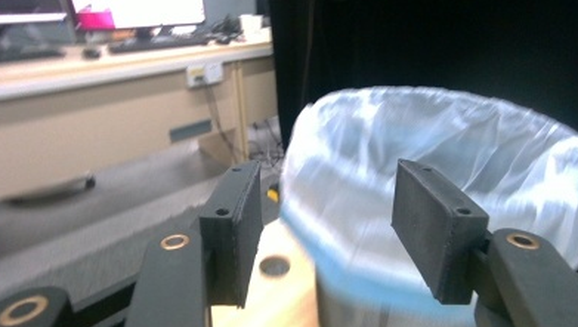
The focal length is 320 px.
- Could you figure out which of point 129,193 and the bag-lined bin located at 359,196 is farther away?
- Point 129,193 lies farther out.
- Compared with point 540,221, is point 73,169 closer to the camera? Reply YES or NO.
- NO.
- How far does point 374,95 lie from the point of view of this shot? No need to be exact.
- Depth: 14 in.
